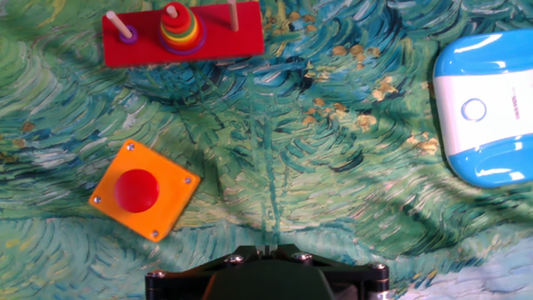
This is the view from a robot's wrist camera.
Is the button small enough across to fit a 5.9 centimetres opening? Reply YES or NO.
YES
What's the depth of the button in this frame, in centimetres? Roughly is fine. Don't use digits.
Forty-two centimetres
